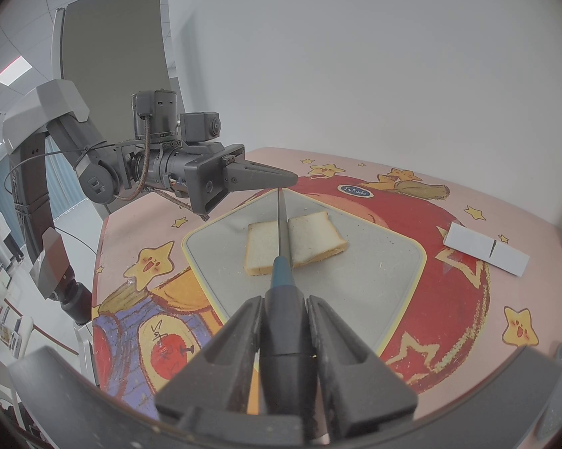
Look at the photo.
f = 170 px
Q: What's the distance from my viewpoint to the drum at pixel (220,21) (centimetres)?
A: I can't tell, because I don't see any drum.
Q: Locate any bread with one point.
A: (314,239)
